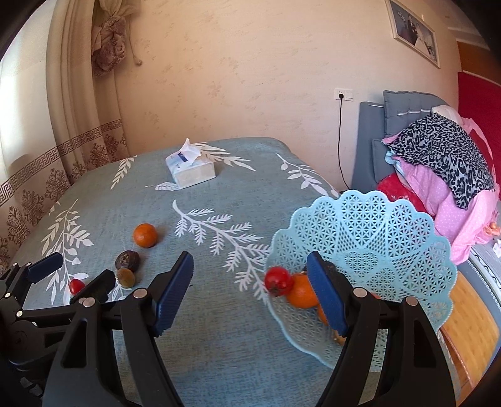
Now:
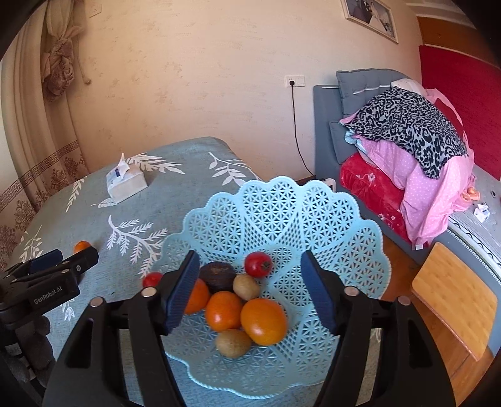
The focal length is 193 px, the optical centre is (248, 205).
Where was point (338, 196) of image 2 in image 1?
[420, 215]
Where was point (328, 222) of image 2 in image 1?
[408, 235]
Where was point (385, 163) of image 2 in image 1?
[420, 187]
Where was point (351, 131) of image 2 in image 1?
[391, 152]
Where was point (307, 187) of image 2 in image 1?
[396, 203]
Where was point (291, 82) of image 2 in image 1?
[340, 95]
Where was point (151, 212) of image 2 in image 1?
[227, 204]
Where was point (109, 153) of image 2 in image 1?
[153, 137]
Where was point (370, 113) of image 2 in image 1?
[411, 137]
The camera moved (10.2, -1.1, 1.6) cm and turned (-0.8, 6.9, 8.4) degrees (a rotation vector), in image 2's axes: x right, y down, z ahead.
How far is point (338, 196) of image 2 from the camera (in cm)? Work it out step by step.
In image 1: (420, 215)
Lens distortion: too large to triangulate
Depth ≈ 17.7 cm
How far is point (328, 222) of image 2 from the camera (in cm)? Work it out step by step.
In image 1: (408, 235)
Lens distortion: too large to triangulate
Depth ≈ 19.0 cm
